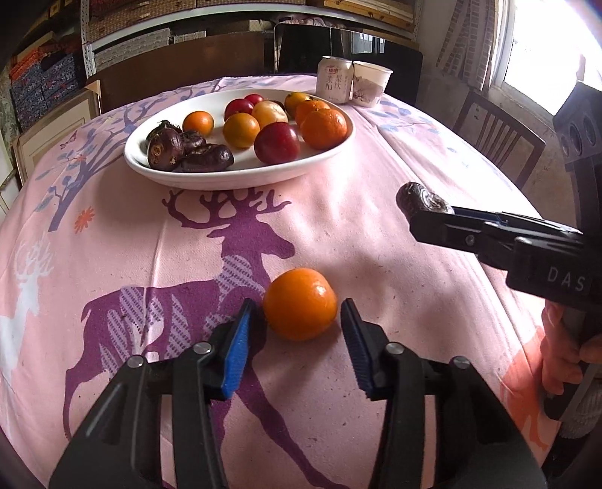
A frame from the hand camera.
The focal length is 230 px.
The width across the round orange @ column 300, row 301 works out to 3.5 centimeters.
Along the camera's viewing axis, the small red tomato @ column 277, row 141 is 17.3 centimeters out.
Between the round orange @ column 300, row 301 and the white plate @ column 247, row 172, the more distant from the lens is the white plate.
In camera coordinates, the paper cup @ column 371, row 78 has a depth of 31.1 centimeters.
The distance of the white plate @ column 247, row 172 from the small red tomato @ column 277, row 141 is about 4.8 centimeters.
